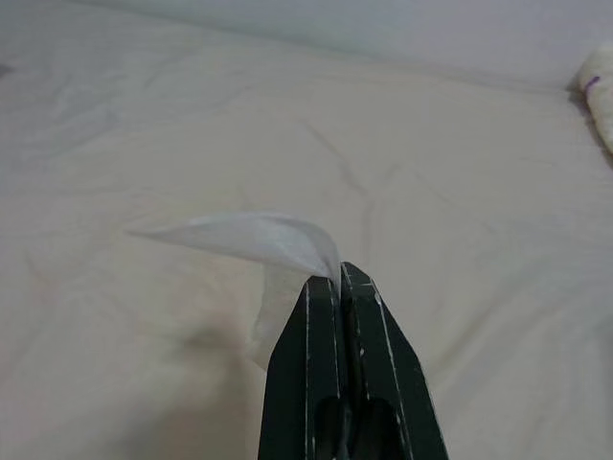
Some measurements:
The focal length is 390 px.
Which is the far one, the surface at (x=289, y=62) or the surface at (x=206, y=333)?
The surface at (x=289, y=62).
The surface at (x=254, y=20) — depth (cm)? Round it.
Approx. 86 centimeters.
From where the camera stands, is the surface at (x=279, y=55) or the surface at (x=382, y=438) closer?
The surface at (x=382, y=438).
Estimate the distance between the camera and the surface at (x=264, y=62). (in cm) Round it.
Approx. 81 centimeters.
